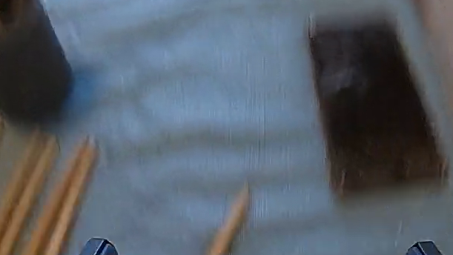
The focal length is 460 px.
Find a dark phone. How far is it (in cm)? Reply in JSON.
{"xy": [381, 142], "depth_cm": 29.9}
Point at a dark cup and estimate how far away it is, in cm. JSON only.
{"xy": [18, 65], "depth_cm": 29.8}
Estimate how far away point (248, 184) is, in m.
0.297
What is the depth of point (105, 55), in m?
0.383
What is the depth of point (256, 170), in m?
0.303
